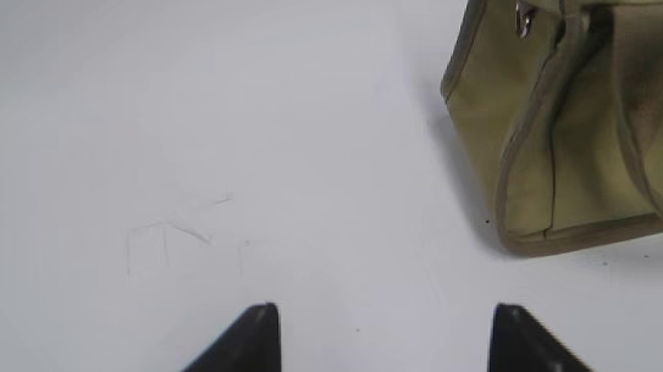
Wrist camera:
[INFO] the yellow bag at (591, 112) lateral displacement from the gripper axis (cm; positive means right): 11.6
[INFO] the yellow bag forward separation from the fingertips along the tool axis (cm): 21.9
